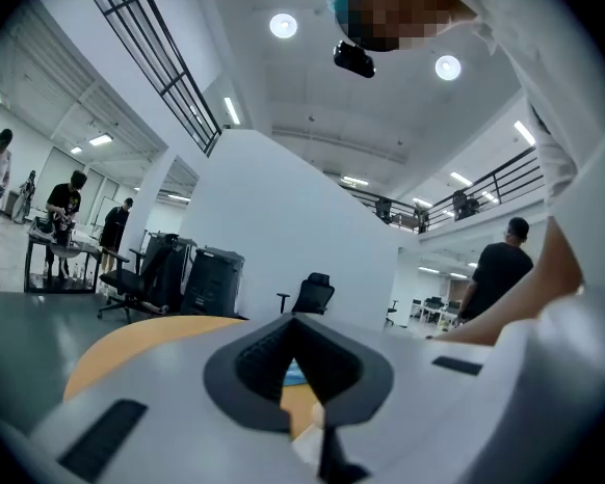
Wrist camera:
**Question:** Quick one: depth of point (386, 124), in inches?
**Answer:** Its depth is about 155.3 inches.

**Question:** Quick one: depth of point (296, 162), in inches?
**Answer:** Its depth is about 101.9 inches.

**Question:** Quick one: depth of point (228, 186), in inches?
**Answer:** Its depth is about 96.0 inches.

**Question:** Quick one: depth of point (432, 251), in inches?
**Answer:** Its depth is about 142.6 inches.

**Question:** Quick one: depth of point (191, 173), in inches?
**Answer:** Its depth is about 91.2 inches.

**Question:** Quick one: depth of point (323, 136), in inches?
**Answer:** Its depth is about 200.7 inches.

